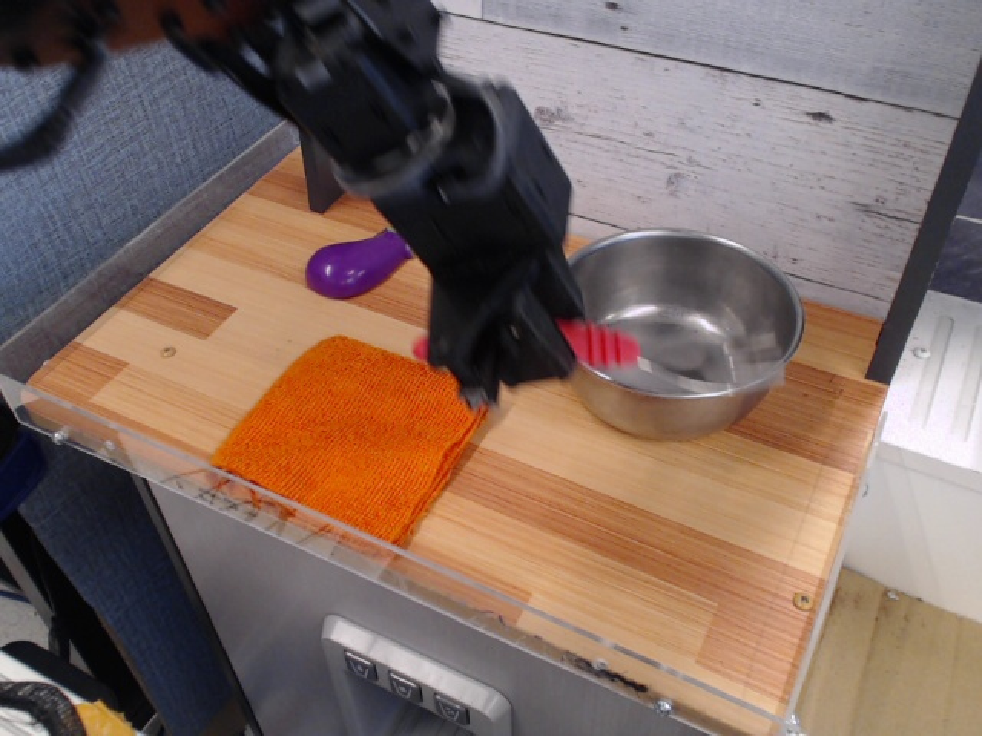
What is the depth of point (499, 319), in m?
0.295
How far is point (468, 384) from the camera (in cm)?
28.8
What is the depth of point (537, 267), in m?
0.331
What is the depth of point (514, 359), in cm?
32.9
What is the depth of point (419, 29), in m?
0.254
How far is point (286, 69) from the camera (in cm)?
24.9
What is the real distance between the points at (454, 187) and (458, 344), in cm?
4.6
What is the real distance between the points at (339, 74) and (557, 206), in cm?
7.7
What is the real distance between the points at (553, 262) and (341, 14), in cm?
11.5
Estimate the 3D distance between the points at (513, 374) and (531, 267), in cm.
3.9
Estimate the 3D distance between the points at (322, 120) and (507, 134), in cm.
5.0
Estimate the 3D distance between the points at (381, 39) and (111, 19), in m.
0.069
